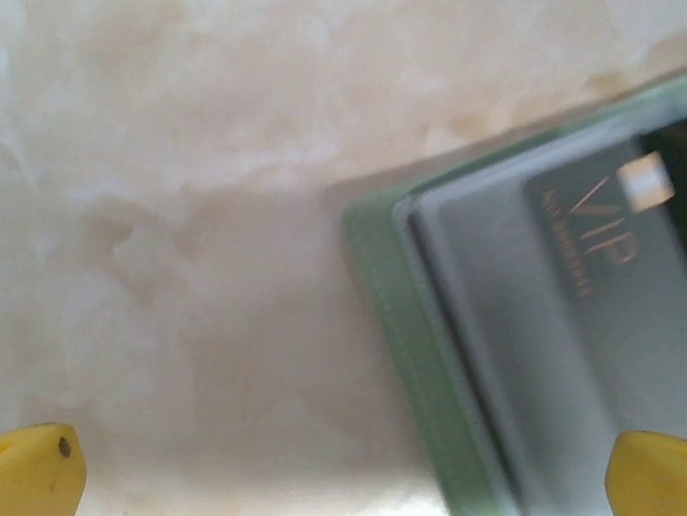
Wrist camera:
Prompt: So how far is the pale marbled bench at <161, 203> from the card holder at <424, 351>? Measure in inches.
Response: Measured in 3D, the distance from the pale marbled bench at <161, 203> to the card holder at <424, 351> is 3.0 inches.

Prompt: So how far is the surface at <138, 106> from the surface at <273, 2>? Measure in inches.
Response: Measured in 3D, the distance from the surface at <138, 106> to the surface at <273, 2> is 1.8 inches.

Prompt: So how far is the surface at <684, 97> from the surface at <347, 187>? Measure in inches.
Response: Measured in 3D, the distance from the surface at <684, 97> to the surface at <347, 187> is 3.3 inches.

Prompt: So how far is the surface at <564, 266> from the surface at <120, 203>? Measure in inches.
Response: Measured in 3D, the distance from the surface at <564, 266> to the surface at <120, 203> is 4.4 inches.

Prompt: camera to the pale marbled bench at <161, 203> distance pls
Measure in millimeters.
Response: The depth of the pale marbled bench at <161, 203> is 137 millimeters.

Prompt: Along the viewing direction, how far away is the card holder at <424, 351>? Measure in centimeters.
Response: The distance from the camera to the card holder at <424, 351> is 13.1 centimeters.

